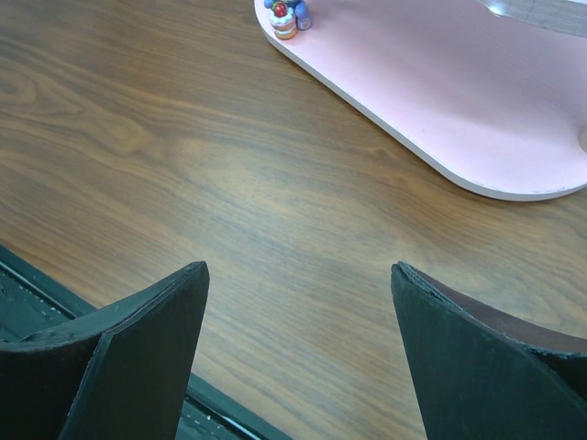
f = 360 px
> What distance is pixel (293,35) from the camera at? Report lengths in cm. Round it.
36 cm
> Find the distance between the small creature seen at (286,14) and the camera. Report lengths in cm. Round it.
34 cm
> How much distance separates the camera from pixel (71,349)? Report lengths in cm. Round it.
6 cm
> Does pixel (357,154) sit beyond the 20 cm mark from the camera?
Yep
